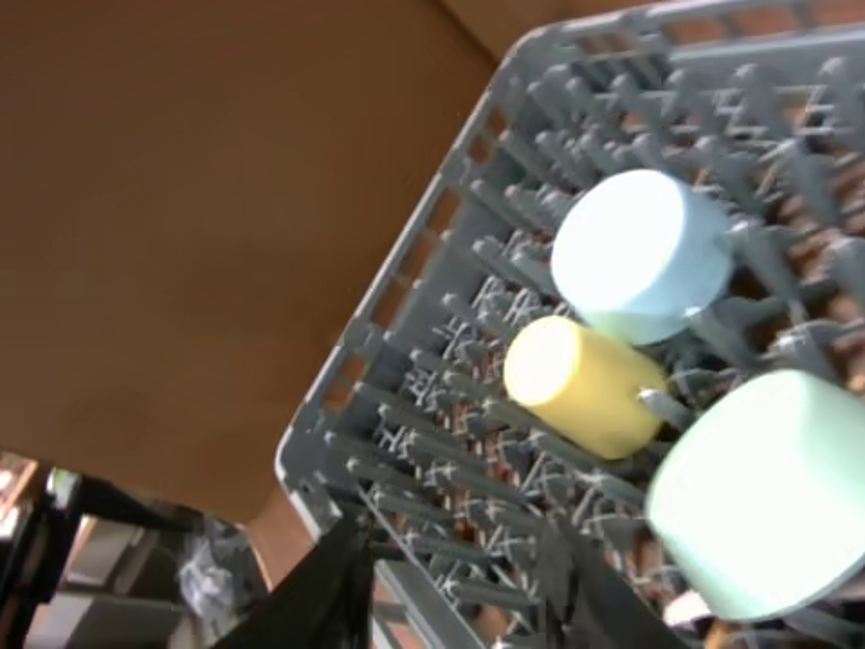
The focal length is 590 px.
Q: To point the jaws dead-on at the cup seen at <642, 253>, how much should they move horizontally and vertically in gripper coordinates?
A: 11.2 cm right / 3.7 cm down
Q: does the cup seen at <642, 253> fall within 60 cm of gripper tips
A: yes
